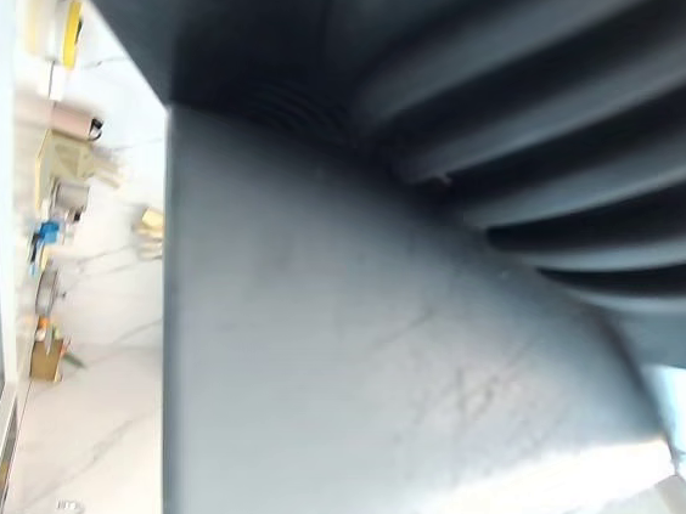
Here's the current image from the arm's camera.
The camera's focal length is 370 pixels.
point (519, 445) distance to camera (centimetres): 10.7
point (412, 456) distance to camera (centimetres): 6.6
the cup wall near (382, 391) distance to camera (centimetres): 6.9
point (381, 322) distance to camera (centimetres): 9.0
